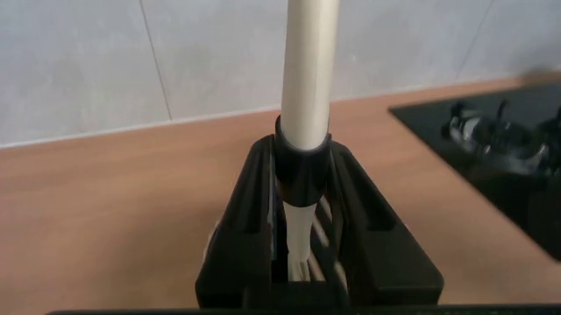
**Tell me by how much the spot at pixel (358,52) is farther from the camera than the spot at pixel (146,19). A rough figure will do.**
Roughly 17 cm

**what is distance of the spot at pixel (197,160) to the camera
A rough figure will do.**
Roughly 52 cm

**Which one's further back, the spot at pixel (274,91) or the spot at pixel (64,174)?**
The spot at pixel (274,91)

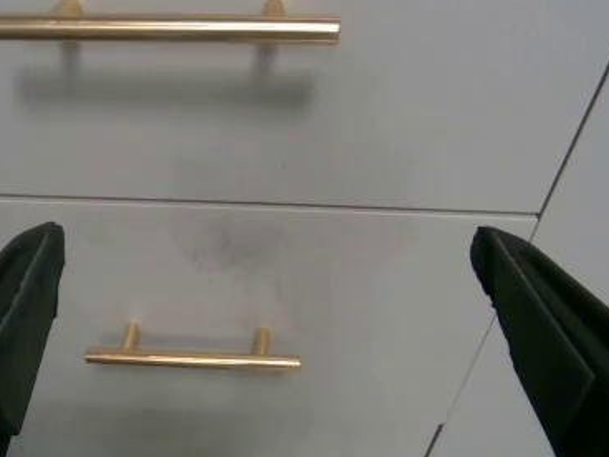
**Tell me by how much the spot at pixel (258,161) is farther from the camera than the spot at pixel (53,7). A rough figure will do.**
Roughly 6 cm

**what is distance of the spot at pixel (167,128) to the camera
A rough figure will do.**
Roughly 25 cm

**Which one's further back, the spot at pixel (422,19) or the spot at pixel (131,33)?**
The spot at pixel (422,19)

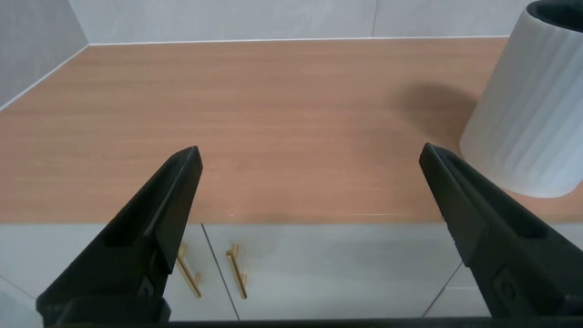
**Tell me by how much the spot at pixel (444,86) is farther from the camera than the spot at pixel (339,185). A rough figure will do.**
Roughly 20 cm

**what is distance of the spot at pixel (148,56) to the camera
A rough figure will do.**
Roughly 76 cm

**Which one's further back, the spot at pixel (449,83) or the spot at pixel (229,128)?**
The spot at pixel (449,83)

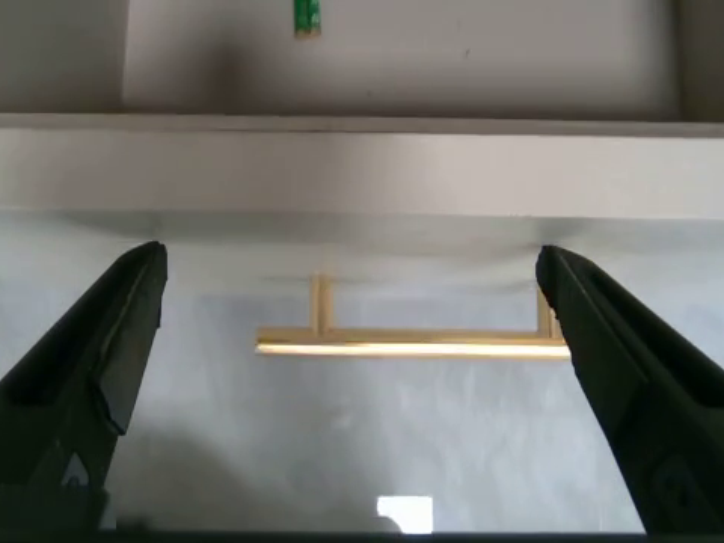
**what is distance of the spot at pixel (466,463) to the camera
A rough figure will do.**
Roughly 27 cm

